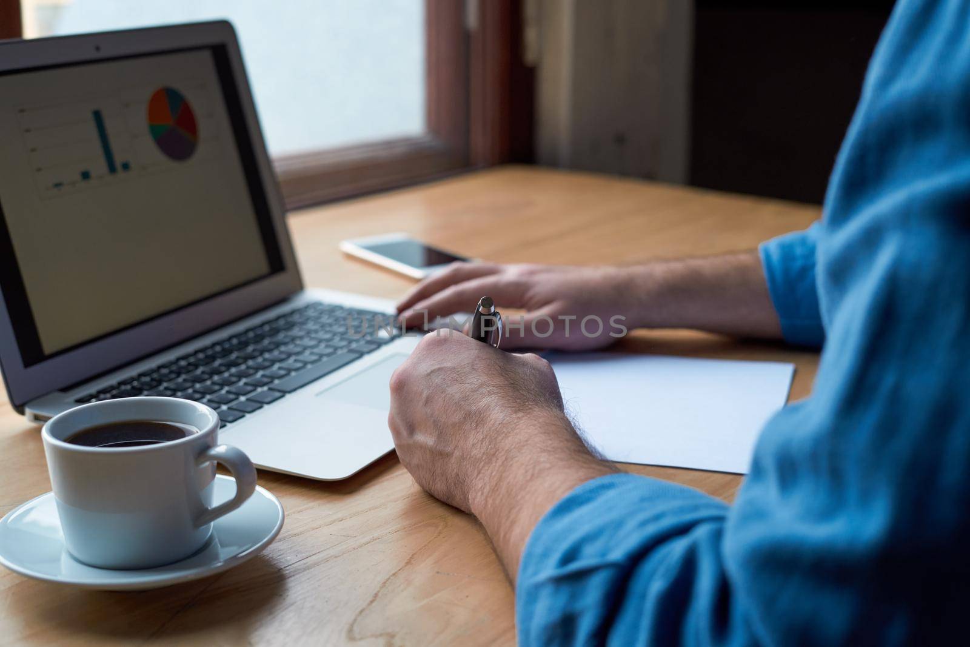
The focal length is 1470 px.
Euclidean the white smartphone at [400, 254]–the laptop keyboard at [261, 361]: 0.320 metres
camera proximity the white coffee cup at [140, 483] vs the laptop keyboard at [261, 361]: the white coffee cup
more distant: the white smartphone at [400, 254] or the point at [561, 528]: the white smartphone at [400, 254]
closer to viewer the point at [430, 401] vs the point at [97, 96]: the point at [430, 401]
the point at [424, 423] distance from lens: 0.867 metres
